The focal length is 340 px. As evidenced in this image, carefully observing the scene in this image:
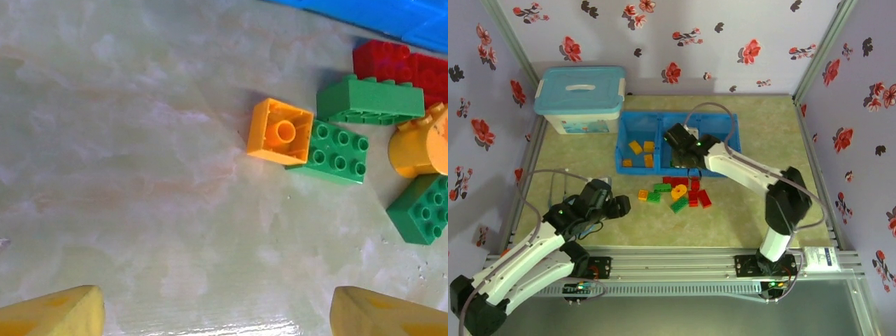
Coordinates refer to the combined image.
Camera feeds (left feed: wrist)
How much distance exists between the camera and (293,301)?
213mm

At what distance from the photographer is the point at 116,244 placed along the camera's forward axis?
177 mm

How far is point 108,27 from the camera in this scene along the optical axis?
0.187 meters

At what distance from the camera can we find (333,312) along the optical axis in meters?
0.093

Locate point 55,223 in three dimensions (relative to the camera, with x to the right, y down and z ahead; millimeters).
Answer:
(-86, 28, 167)

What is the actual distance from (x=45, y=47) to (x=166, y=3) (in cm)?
7.5

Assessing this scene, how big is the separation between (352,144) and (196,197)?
106 mm

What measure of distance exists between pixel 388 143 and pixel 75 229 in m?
0.224

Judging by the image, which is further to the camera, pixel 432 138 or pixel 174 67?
pixel 432 138

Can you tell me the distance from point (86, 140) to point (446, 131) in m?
0.235

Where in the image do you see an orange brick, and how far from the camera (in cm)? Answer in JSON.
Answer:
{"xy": [279, 130], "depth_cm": 20.5}

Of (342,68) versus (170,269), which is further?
(342,68)

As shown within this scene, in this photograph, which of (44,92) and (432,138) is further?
(432,138)

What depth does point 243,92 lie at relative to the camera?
21.5 centimetres

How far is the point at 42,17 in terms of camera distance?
0.572 feet

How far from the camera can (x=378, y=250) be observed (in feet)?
0.797

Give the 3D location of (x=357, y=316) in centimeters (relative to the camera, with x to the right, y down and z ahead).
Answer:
(3.1, 3.5, 7.8)

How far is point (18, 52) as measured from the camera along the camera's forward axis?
0.552ft
